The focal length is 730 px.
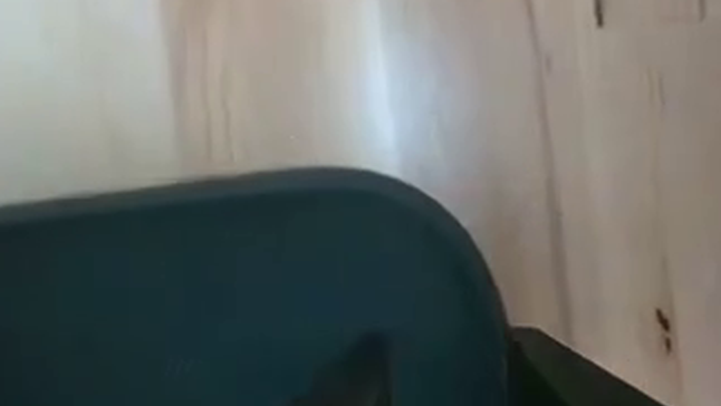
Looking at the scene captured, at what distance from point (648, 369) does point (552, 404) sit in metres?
0.095

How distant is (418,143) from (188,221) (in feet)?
0.165

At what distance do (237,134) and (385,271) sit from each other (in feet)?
0.132

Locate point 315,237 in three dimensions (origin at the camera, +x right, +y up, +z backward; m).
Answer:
(-0.009, -0.007, -0.141)

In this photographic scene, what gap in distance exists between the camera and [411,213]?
147 millimetres

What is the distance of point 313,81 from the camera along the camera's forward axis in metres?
0.150

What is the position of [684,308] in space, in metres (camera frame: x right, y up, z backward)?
(0.076, -0.025, -0.166)

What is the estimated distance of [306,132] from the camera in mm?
150

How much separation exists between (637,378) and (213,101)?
113 mm

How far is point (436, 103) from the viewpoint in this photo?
15.5cm

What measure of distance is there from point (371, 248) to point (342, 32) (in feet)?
0.149

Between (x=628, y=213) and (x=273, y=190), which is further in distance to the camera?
(x=628, y=213)

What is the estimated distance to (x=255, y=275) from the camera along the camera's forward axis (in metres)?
0.139

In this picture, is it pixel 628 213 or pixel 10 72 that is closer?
pixel 10 72

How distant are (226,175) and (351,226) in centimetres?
2.7

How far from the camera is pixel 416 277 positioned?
145mm

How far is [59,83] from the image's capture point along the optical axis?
14.1cm

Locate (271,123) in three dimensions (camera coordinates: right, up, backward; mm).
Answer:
(-18, 16, -149)

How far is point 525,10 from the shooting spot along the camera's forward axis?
159mm

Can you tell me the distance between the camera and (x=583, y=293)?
162 millimetres
